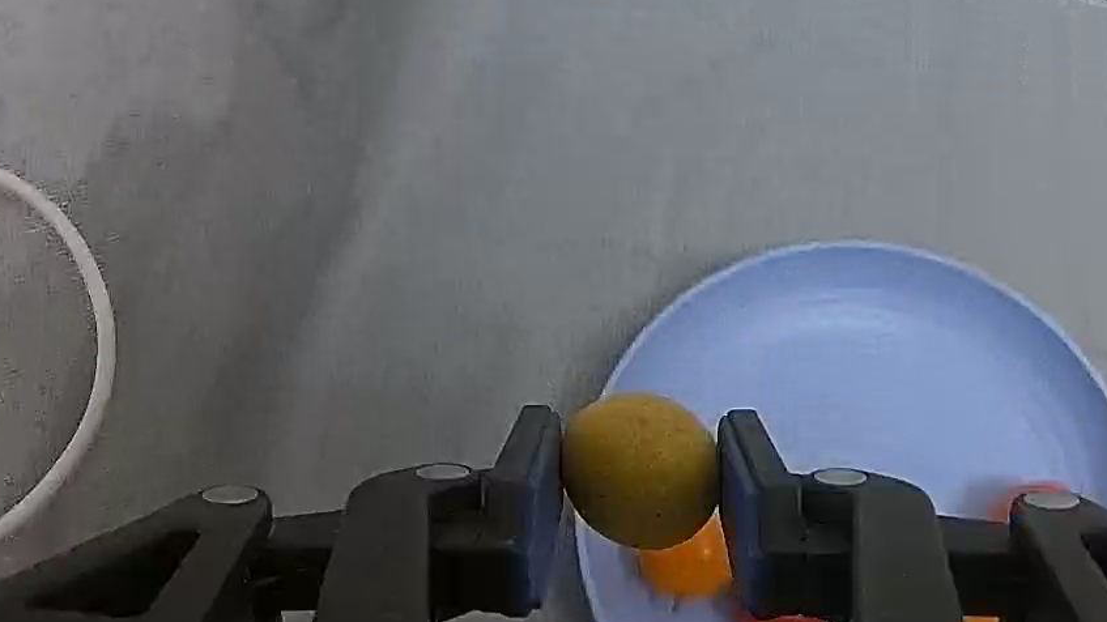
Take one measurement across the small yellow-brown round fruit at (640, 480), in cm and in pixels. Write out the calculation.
Real size ≈ 2.2 cm
Endpoints: (640, 393), (640, 549)
Size in pixels = 549 - 393 = 156 px
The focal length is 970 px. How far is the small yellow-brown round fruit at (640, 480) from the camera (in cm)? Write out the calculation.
Depth = focal length × real size / size in pixels = 970 × 2.2 / 156 = 13.7 cm
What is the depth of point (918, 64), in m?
0.430
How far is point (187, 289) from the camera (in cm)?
25.8
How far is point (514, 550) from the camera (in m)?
0.097
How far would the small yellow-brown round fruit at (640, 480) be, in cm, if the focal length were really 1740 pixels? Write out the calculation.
Depth = focal length × real size / size in pixels = 1740 × 2.2 / 156 = 24.5 cm
